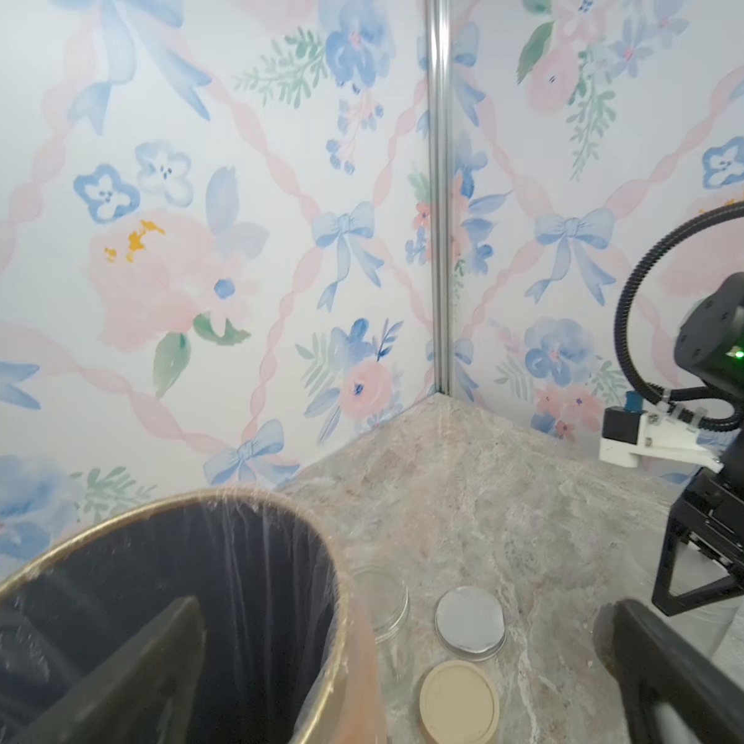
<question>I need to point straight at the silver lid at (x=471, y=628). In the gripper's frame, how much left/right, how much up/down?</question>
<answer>You'd move 64 millimeters to the right and 367 millimeters down.</answer>
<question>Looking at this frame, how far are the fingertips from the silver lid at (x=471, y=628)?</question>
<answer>It measures 444 millimeters.</answer>
